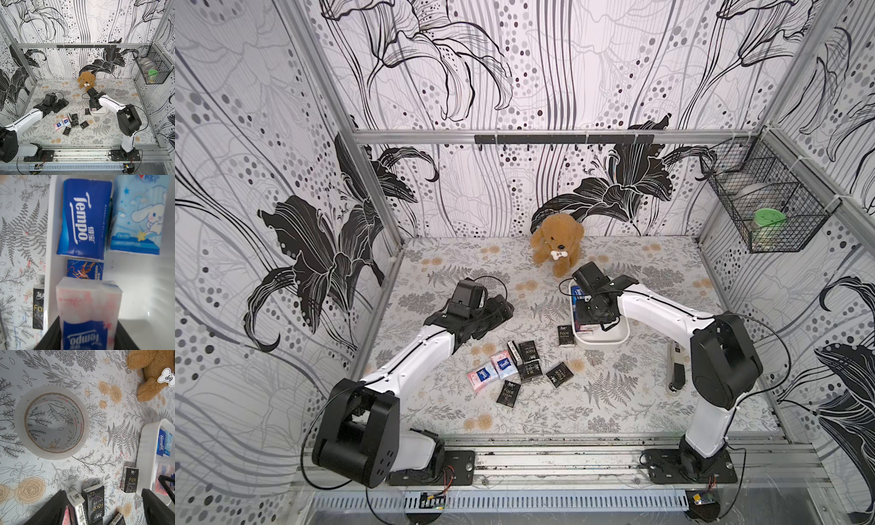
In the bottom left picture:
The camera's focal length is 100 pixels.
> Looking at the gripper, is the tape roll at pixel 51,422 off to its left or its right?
left
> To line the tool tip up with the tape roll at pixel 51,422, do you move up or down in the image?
up
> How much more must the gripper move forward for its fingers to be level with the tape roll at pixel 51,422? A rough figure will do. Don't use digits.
eleven centimetres
